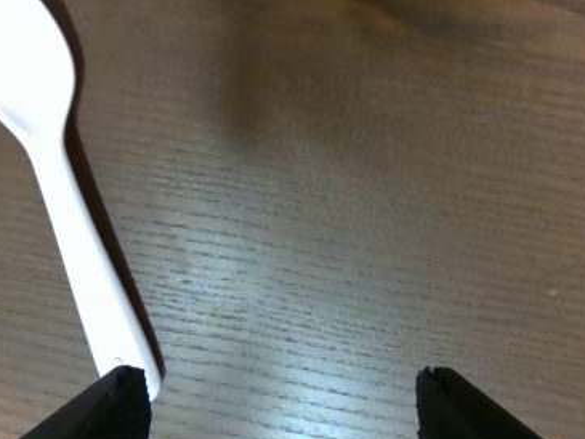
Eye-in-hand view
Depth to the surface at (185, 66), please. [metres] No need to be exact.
The surface at (185, 66) sits about 0.17 m away.

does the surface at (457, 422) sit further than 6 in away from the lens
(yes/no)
no

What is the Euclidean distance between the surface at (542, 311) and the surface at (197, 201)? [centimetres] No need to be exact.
They're about 13 cm apart.

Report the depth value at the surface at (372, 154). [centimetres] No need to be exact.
The surface at (372, 154) sits about 18 cm away.

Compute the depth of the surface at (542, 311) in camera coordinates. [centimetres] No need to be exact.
Roughly 20 cm.

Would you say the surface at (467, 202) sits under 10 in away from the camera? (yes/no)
yes

